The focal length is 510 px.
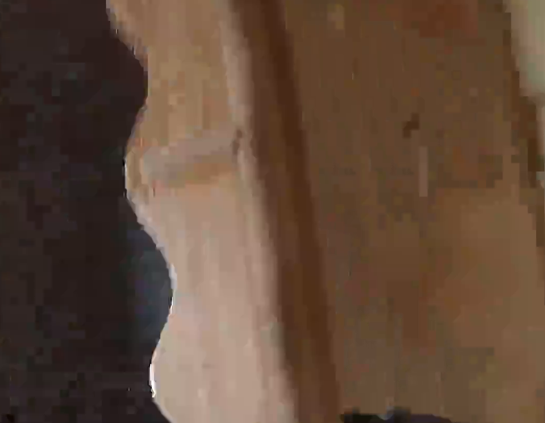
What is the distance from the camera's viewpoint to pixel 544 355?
0.271 m

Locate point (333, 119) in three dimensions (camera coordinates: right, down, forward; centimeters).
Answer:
(2.9, -4.3, 24.1)

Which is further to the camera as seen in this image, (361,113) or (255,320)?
(361,113)

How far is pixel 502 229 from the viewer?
0.271 meters

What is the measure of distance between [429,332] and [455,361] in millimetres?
21

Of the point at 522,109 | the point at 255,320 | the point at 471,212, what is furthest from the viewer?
the point at 522,109

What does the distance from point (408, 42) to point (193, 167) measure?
0.129m

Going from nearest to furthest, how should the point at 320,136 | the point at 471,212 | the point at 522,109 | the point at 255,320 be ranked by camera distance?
the point at 255,320 → the point at 320,136 → the point at 471,212 → the point at 522,109

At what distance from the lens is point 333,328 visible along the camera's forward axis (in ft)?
0.722

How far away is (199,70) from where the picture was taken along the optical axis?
23.7 centimetres

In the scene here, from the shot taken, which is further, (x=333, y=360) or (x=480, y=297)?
(x=480, y=297)

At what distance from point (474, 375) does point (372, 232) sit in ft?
0.293

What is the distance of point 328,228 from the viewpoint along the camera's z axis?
0.229m

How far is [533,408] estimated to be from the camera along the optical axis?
26.2 cm

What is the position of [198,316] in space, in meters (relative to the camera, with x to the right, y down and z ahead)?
(-0.031, 0.045, 0.217)

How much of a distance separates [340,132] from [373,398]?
0.397 feet

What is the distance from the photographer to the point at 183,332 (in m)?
0.216

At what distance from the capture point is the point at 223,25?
0.237 m

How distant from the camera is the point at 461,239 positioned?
25.8 cm

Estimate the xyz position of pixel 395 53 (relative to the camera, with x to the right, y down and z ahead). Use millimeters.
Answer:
(62, -80, 264)

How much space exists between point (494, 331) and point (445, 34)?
157 mm

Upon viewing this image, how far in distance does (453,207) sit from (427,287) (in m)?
0.044
